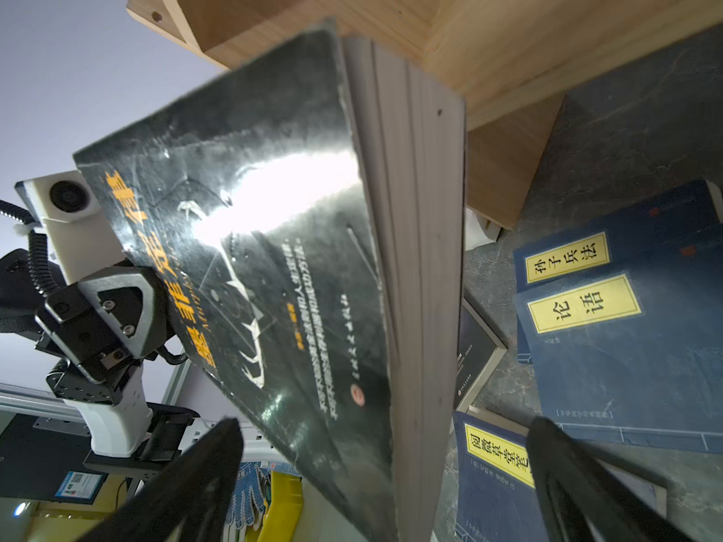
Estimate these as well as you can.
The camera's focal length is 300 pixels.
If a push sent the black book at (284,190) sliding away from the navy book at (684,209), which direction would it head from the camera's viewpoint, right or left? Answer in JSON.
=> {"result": "left"}
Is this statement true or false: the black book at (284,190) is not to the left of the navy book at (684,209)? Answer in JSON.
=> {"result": "false"}
